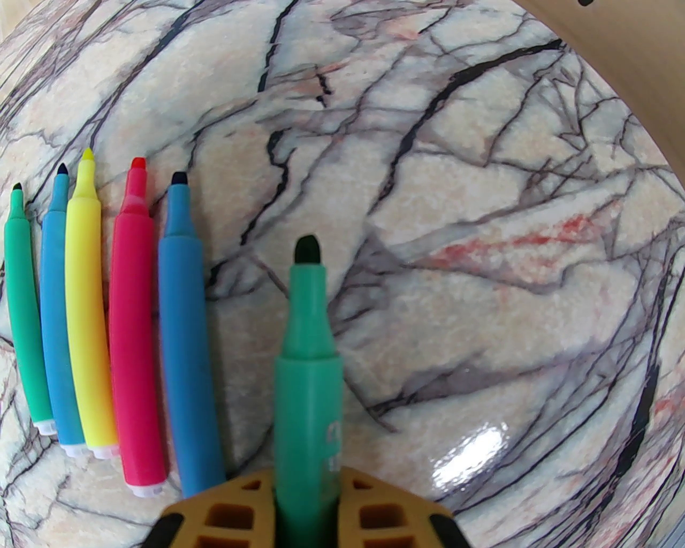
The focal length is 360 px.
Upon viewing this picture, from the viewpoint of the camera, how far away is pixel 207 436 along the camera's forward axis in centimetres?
9.7

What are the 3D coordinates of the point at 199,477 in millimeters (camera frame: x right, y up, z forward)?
(-33, -61, 93)

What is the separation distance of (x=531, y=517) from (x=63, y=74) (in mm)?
324

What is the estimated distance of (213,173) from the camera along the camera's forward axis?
123 mm

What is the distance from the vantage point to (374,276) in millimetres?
110

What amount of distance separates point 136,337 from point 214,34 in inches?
5.46

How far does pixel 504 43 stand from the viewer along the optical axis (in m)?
0.118

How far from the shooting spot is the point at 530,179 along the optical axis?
10.7 centimetres

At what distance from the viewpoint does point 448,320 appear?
0.343ft

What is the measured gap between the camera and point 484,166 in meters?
0.110

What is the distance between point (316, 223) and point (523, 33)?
5.74 inches

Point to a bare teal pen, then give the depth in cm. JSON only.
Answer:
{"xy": [307, 347], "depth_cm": 6.9}

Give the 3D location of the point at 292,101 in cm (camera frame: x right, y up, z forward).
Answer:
(-0.6, 6.6, 12.3)

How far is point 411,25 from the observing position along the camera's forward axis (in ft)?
0.407

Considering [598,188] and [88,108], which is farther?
[88,108]

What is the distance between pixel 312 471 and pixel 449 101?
5.05 inches

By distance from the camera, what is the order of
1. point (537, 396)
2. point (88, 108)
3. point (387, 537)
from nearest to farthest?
point (387, 537)
point (537, 396)
point (88, 108)

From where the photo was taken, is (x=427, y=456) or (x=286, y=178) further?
(x=286, y=178)
